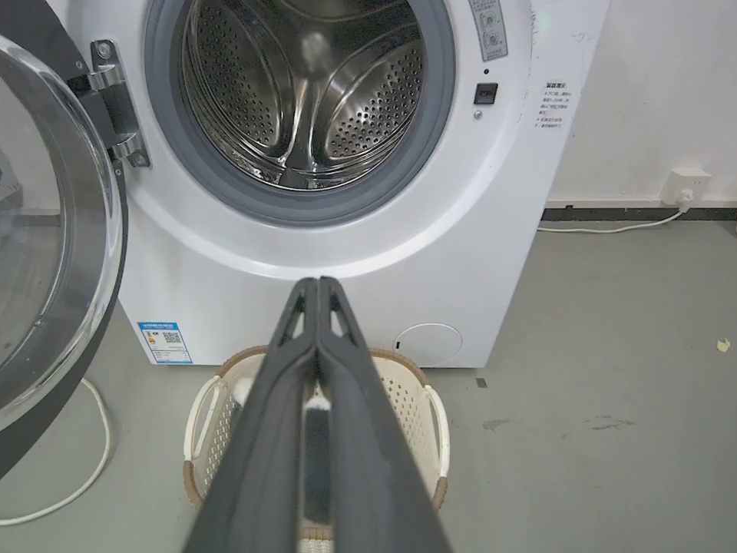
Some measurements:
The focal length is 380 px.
| proximity winner the white washing machine at (377, 253) vs the spot at (687, 169) | The white washing machine at (377, 253) |
| Distance (the spot at (382, 248), the white washing machine at (377, 253)) | 0.5 inches |
| the spot at (466, 383) camera depth | 27.5 inches |
